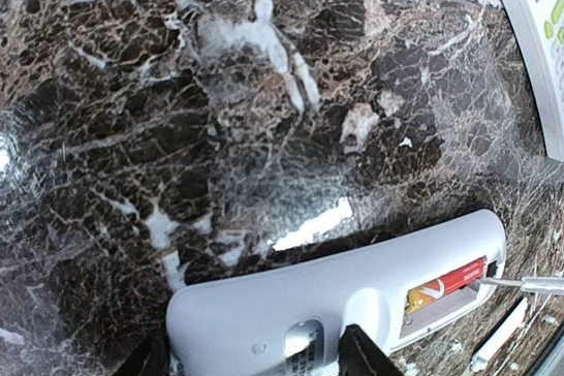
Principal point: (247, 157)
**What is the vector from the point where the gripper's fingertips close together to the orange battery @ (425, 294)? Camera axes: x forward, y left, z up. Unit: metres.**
(0.011, -0.058, 0.008)

